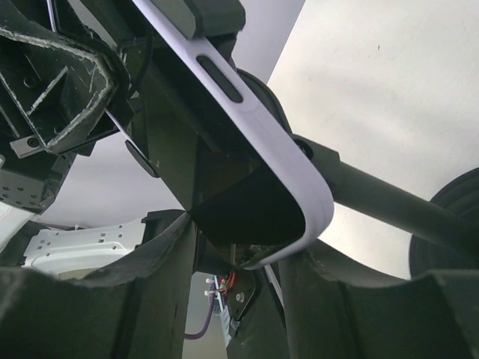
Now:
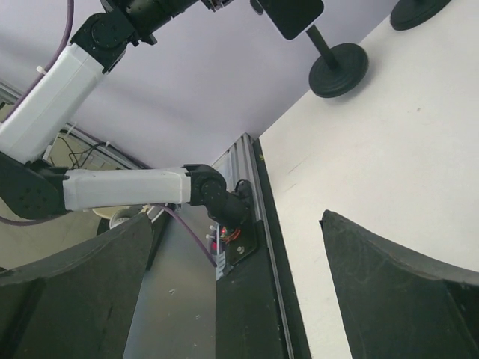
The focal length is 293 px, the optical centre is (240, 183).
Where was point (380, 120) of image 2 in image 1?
[340, 82]
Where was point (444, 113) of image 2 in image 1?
[408, 35]
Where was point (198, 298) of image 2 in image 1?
out of view
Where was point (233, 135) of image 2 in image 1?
hidden
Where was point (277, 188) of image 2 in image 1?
hidden
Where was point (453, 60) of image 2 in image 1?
out of view
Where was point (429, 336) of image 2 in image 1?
on the gripper
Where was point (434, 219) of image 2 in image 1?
[457, 161]
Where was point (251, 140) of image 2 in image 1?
hidden
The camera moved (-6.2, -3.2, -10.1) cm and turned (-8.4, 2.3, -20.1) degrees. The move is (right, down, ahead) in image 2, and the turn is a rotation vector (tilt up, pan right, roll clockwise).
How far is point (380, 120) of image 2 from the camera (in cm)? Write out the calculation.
Same point in image 1: (340, 82)
Lens distortion: small
Without the rotation = (340, 82) rotated by (8.4, -2.3, 20.1) degrees = (369, 75)
Parallax in y = 75 - 120 = -45 px
Pixels from centre = 75 - 183 = -108 px
Depth = (focal length * move down - pixels from centre * move ahead) / parallax = (293 * (-3.2) - (-108) * (-10.1)) / (-45) = (-937.6 - 1090.8) / (-45) = -2028.4 / (-45) = 45.1 cm
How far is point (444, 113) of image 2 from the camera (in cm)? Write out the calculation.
Same point in image 1: (408, 35)
Lens distortion: small
Without the rotation = (408, 35) rotated by (8.4, -2.3, 20.1) degrees = (454, 53)
Parallax in y = 53 - 113 = -60 px
Pixels from centre = 53 - 183 = -130 px
Depth = (focal length * move down - pixels from centre * move ahead) / parallax = (293 * (-3.2) - (-130) * (-10.1)) / (-60) = (-937.6 - 1313) / (-60) = -2250.6 / (-60) = 37.5 cm
